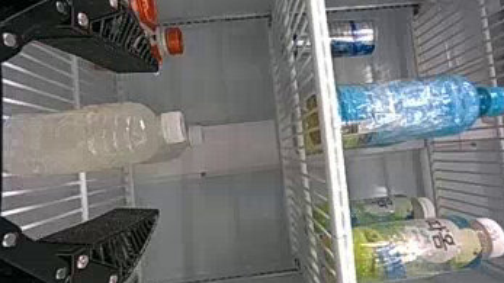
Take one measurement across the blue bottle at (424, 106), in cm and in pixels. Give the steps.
True span ≈ 5.8 cm
Endpoints: (422, 81), (428, 137)
Span in pixels = √((428 - 422)² + (137 - 81)²) = 56 px
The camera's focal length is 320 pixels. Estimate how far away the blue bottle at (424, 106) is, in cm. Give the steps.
Distance = focal length × true span / span in pixels = 320 × 5.8 / 56 = 33.1 cm
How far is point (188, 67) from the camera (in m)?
0.594
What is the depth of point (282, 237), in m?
0.589
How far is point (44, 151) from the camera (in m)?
0.270
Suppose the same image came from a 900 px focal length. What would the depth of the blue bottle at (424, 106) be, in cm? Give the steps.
Distance = focal length × true span / span in pixels = 900 × 5.8 / 56 = 93.2 cm
